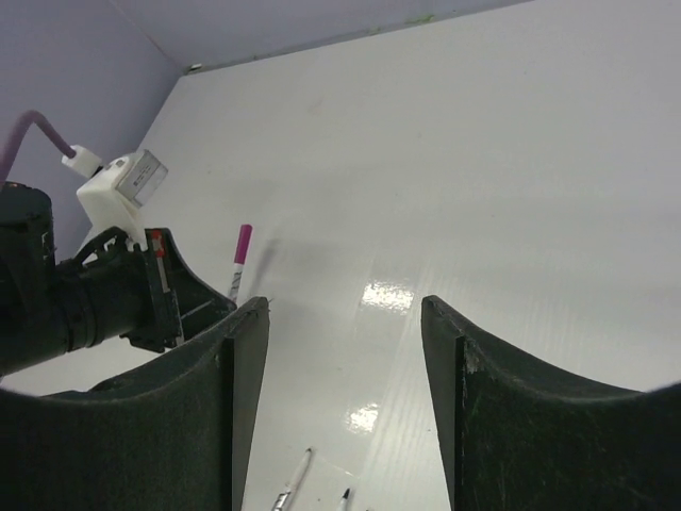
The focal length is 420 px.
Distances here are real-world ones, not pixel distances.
Query: How far apart, point to point, are pixel (201, 121) and pixel (512, 58)?
Result: 18.4 inches.
Query: Tell me the distance between the camera and pixel (201, 121).
Result: 25.9 inches.
Query: Please tell me the depth of pixel (160, 417) as seen from the camera.
Result: 2.5 inches.
